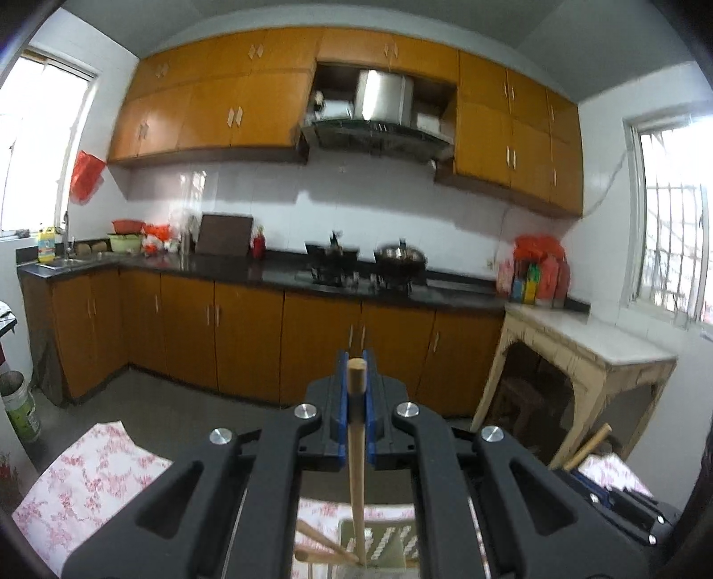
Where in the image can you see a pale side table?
[593,356]

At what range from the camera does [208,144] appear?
4.289 ft

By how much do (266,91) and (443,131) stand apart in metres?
1.172

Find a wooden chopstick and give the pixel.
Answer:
(357,450)

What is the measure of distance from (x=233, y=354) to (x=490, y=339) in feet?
4.625

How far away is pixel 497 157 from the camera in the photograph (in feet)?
4.471

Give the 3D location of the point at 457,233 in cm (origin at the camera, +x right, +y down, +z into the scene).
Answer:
(72.1, -40.7, 181.5)

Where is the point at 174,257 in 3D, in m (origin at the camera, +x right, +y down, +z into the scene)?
(-1.190, -0.217, 1.509)

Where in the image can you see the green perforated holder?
(388, 541)

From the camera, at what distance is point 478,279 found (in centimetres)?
187.0

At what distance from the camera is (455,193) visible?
1765 millimetres

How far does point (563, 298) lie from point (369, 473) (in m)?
1.717

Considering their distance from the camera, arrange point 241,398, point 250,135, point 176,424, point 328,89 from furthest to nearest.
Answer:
1. point 328,89
2. point 241,398
3. point 250,135
4. point 176,424

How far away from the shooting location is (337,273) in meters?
1.510

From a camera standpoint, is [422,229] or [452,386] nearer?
[452,386]

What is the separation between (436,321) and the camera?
1342 millimetres

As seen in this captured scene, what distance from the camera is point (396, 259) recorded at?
1.469 m

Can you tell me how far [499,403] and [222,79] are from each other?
2.530m

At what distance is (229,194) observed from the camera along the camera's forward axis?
5.667 feet

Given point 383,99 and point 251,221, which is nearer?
point 383,99
